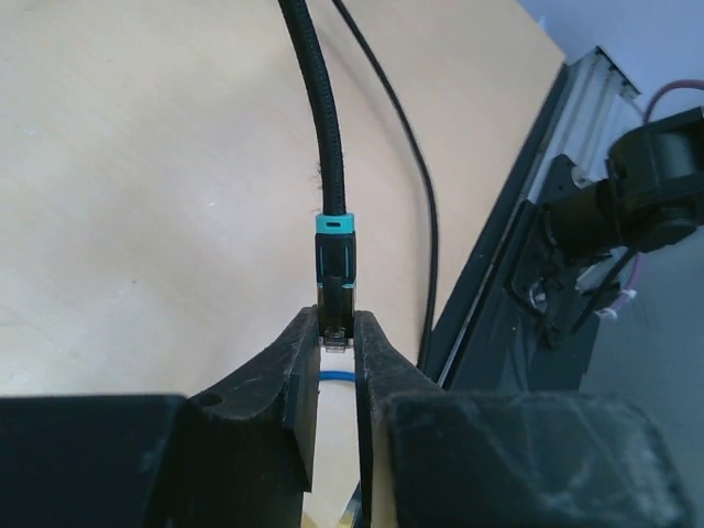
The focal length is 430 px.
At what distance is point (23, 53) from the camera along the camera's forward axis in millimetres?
245

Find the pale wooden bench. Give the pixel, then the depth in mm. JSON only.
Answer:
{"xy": [133, 165], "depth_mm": 256}

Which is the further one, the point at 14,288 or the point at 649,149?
the point at 649,149

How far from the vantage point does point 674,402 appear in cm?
44.3

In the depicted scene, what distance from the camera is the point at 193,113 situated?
0.929 feet

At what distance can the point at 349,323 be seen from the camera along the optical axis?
13.5 centimetres

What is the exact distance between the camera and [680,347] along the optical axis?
1.561 ft

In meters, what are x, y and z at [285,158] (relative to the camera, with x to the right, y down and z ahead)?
(-0.050, -0.079, 0.306)

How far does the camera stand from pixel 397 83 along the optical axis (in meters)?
0.384

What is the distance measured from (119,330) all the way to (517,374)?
0.952 ft

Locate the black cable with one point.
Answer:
(327, 132)

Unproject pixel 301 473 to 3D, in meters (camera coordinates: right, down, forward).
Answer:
(-0.012, 0.045, 0.094)

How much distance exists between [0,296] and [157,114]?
0.450 feet

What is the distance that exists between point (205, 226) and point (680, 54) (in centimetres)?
61.0

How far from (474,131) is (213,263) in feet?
0.934

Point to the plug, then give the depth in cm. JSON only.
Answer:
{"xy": [336, 276], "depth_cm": 13.1}

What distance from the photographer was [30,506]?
0.029 meters

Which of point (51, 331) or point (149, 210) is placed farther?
point (149, 210)

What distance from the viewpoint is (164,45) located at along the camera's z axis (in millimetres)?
288

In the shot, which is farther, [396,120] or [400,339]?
[396,120]
